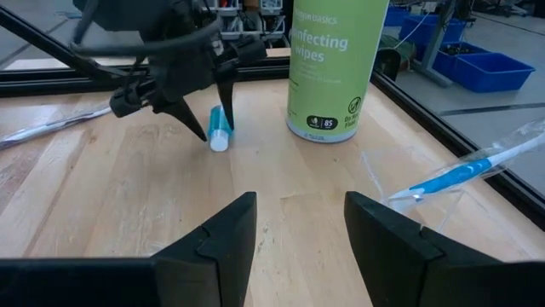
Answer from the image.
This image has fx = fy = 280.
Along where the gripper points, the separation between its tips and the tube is 26.1 cm.
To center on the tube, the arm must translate left.
